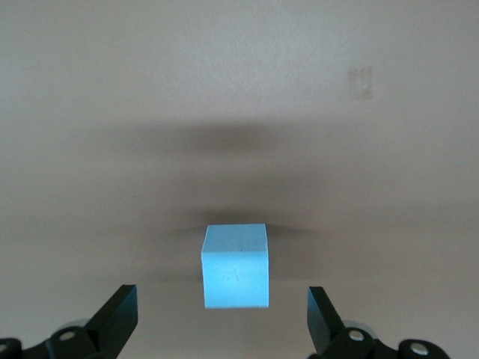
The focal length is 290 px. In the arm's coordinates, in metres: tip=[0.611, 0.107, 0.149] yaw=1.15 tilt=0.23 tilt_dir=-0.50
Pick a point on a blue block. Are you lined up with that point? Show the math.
Blue block: pixel (235, 248)
Going straight down, the gripper lands at: (234, 199)
Gap right in the picture ≈ 0.004 m
Gap up in the picture ≈ -0.020 m
Picture right, in the arm's axes = (cos(yaw), sin(yaw)) = (cos(1.15), sin(1.15)) = (0.408, 0.913)
Picture up, in the arm's axes = (-sin(yaw), cos(yaw)) = (-0.913, 0.408)
Move = gap right * picture right + gap up * picture up = 0.004 * (0.408, 0.913) + (-0.020) * (-0.913, 0.408) = (0.020, -0.005) m
New position = tip + move = (0.611, 0.107) + (0.020, -0.005) = (0.631, 0.102) m
Length of the move = sqrt(0.020^2 + (-0.005)^2) = 0.021 m
Lined up (within 0.02 m)? 0.021 >= 0.02, so no
